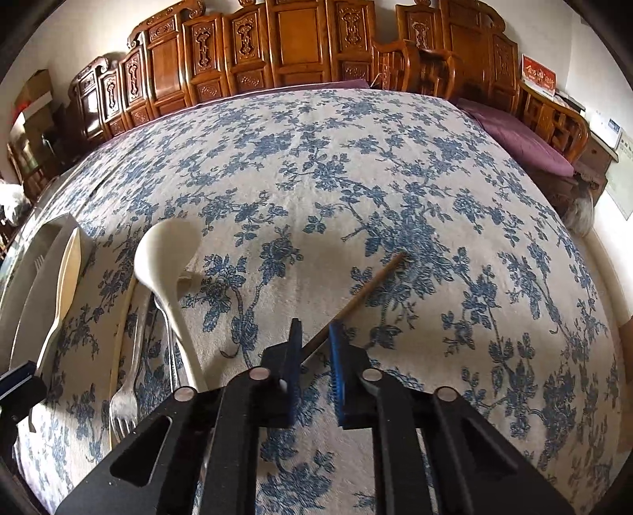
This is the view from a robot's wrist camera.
How far does the spot at pixel (364, 438) lie from the point of view of this shot?

~9.8 cm

So how far away from us is the spot at pixel (474, 207) in this picture?

~18.7 cm

Any idea how far the spot at pixel (240, 80) is from the spot at pixel (118, 203)?

~101.7 cm

By how much does the camera's distance to the spot at pixel (264, 101) exceed its distance to the spot at pixel (306, 248)?

~23.5 cm

